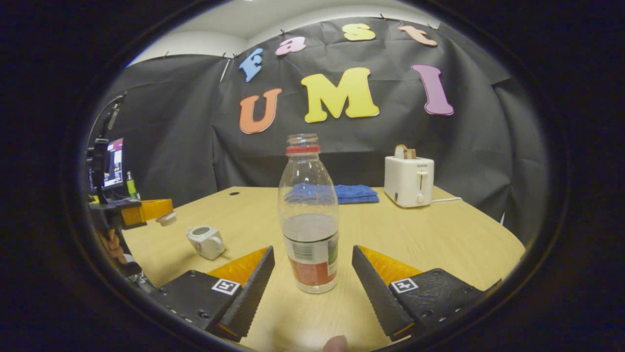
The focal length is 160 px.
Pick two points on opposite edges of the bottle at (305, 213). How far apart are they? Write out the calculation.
True span ≈ 5.6 cm
Edge pixels: (278, 214), (338, 213)
Span in pixels = √((338 - 278)² + (214 - 213)²) = 60 px
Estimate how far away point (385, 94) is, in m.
0.571
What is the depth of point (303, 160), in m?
0.139
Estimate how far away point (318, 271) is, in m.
0.146
